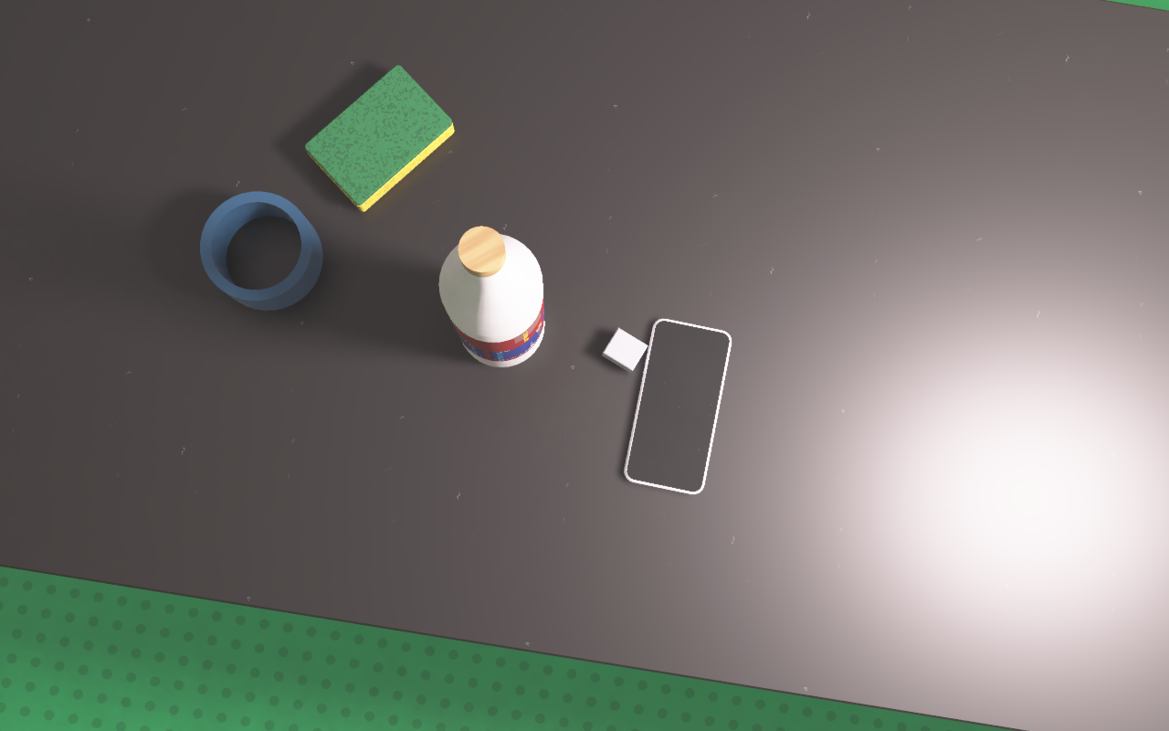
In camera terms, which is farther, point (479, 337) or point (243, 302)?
point (243, 302)

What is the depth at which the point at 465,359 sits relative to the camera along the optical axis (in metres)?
1.08

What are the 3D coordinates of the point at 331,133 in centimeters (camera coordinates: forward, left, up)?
(107.1, 22.1, 20.2)

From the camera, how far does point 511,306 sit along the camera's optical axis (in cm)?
86.9

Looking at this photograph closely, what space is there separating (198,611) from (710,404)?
117.4 cm

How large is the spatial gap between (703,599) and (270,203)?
502 mm

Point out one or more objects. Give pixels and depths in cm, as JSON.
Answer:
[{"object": "bottle", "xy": [494, 297], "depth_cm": 85.1}]

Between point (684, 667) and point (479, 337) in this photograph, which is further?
point (684, 667)

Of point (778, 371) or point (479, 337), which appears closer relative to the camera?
point (479, 337)

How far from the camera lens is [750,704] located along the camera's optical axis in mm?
1930

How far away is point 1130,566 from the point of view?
42.05 inches

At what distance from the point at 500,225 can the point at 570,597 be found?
13.10 inches

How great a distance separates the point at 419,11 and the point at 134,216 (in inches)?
12.39

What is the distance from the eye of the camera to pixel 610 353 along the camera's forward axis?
1059mm

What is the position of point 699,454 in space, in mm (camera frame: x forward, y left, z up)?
(1063, -100, -77)

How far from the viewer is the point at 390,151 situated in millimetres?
1070

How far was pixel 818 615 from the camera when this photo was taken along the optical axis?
1.06 meters

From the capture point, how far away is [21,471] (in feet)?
3.46
